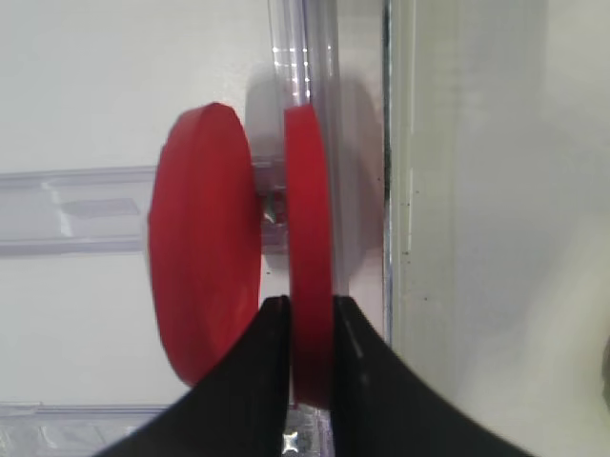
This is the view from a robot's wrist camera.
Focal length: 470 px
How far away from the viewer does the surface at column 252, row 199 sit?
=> That's 16.3 centimetres.
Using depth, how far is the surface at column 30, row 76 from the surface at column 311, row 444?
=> It comes to 19.4 centimetres.
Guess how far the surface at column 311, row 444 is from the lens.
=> 22.0 centimetres, roughly.
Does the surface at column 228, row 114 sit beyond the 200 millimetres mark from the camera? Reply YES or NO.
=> NO
